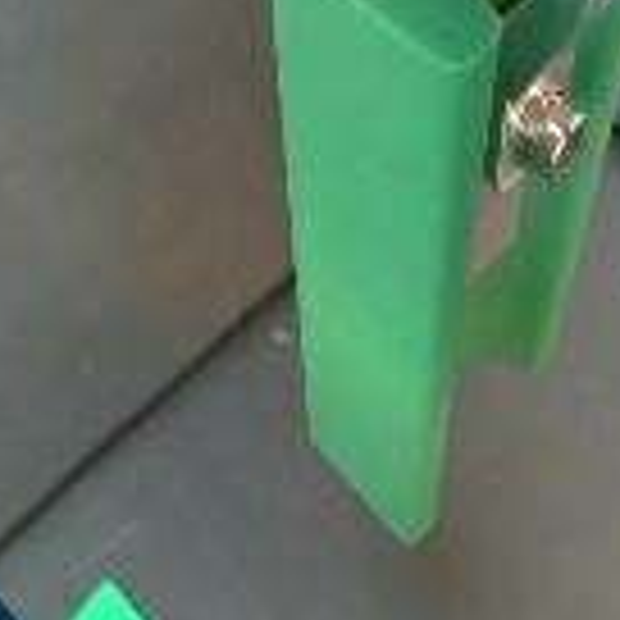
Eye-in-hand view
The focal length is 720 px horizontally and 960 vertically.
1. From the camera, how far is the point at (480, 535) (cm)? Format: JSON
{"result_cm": 26.6}
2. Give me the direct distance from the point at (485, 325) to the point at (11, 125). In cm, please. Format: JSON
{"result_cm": 18.9}
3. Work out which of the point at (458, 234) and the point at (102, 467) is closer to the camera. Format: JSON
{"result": "point at (458, 234)"}
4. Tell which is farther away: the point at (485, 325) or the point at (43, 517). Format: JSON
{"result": "point at (43, 517)"}
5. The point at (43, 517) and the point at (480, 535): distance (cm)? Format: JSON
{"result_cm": 17.2}
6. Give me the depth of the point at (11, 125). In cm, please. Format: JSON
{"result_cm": 28.0}
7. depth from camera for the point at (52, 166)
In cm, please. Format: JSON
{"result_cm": 28.6}
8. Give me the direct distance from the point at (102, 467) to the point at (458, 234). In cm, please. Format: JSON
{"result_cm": 21.8}
